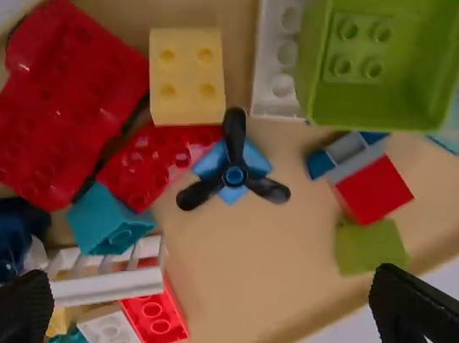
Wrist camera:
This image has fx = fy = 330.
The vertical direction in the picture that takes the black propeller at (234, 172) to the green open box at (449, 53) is up.
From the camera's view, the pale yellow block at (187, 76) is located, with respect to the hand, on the left.
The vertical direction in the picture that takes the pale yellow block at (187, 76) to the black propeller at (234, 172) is down.
